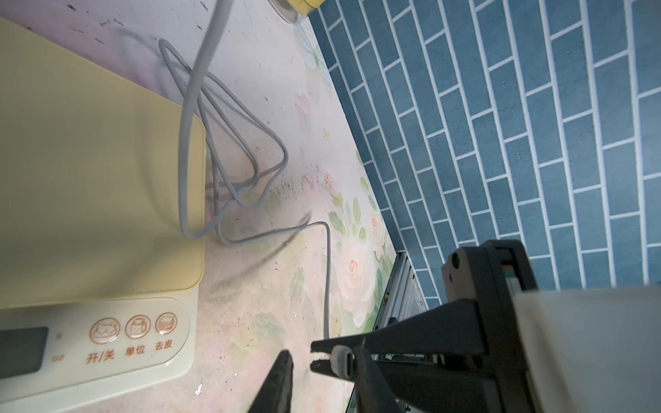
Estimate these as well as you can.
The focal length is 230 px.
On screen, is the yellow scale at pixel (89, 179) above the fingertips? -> yes
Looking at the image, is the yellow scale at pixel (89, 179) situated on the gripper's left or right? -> left
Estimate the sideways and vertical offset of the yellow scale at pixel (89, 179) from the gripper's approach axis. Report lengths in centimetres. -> 12.8 to the left, 5.0 up
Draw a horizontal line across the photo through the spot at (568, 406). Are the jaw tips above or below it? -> above
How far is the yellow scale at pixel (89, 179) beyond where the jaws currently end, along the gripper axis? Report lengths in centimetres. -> 6.1
